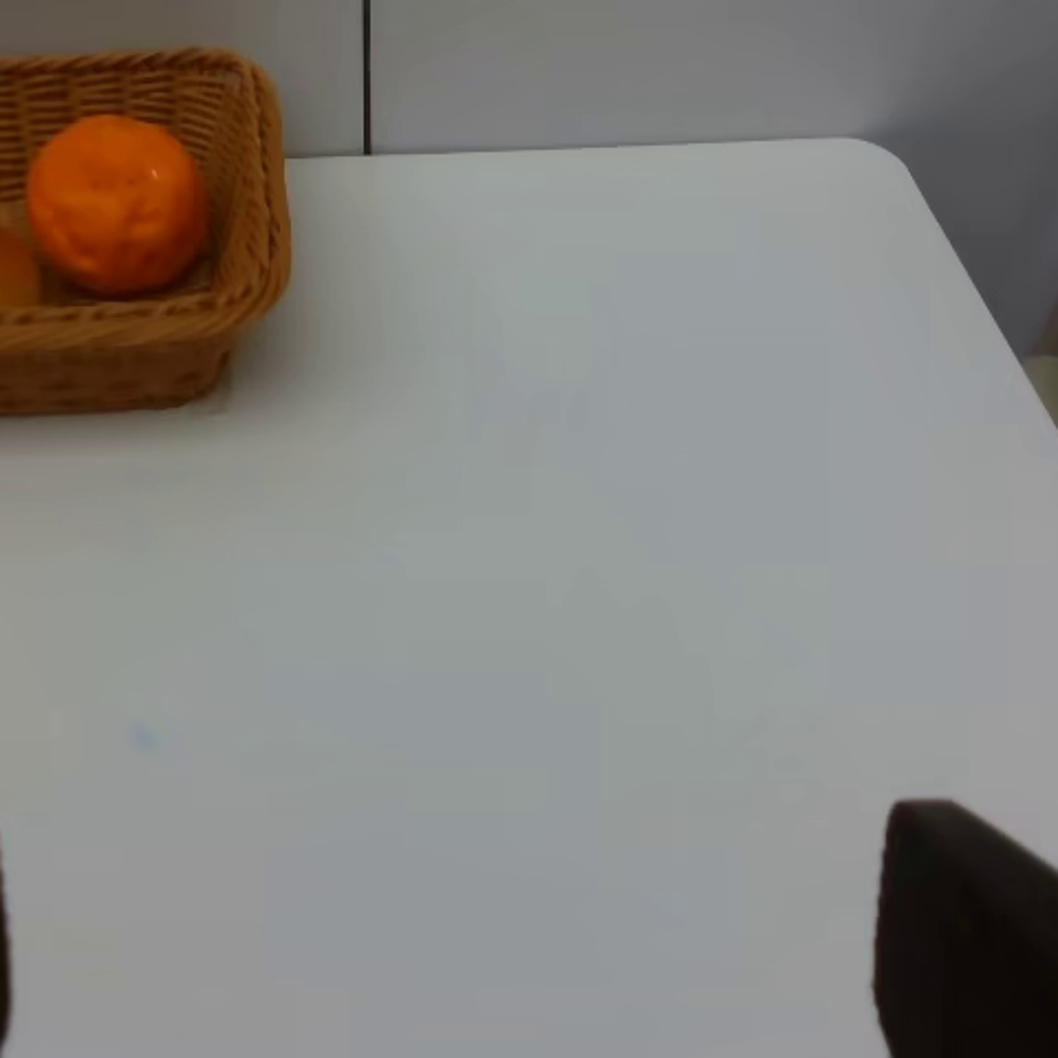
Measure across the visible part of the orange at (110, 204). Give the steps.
Real size ≈ 7.2 cm
Edge pixels: (29, 204), (208, 204)
Size in pixels = 208 - 29 = 179 px
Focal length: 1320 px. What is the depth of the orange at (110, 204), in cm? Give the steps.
Depth = focal length × real size / size in pixels = 1320 × 7.2 / 179 = 53.1 cm
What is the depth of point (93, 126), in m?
0.548
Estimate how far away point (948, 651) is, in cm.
46.7
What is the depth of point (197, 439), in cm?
53.3
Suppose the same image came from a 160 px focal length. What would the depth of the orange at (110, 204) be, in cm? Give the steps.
Depth = focal length × real size / size in pixels = 160 × 7.2 / 179 = 6.4 cm
